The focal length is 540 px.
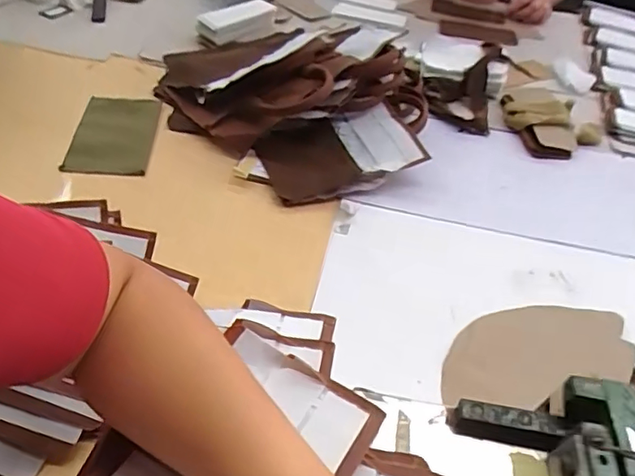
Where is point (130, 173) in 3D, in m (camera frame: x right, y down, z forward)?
(-0.251, -0.087, 0.725)

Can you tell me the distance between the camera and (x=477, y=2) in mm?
1289

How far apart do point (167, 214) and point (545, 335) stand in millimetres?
477

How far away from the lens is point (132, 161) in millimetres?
745

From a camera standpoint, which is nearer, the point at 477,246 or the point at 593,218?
the point at 477,246

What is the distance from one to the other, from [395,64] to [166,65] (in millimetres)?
399

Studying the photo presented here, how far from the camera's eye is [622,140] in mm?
897

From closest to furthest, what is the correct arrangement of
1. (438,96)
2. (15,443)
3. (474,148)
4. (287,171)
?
(15,443) < (287,171) < (474,148) < (438,96)

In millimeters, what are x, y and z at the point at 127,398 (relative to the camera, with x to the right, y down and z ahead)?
(-111, 94, 317)

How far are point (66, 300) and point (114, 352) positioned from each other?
6.2 cm

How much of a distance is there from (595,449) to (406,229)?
0.418 metres

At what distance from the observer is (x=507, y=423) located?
1.165 feet

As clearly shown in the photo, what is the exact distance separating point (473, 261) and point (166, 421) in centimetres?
47.5

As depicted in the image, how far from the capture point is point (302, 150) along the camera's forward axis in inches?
30.44

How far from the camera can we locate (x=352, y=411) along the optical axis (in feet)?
1.153

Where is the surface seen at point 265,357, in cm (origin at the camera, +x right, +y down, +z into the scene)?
(-3.6, 8.3, 37.5)

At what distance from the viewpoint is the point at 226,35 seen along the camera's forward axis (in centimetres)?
95.7

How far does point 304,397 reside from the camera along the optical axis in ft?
1.168

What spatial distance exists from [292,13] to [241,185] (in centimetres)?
62.7

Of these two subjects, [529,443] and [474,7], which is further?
[474,7]

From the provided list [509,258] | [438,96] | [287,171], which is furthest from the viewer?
[438,96]

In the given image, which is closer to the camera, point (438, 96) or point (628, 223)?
point (628, 223)

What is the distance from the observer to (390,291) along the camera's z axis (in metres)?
0.662
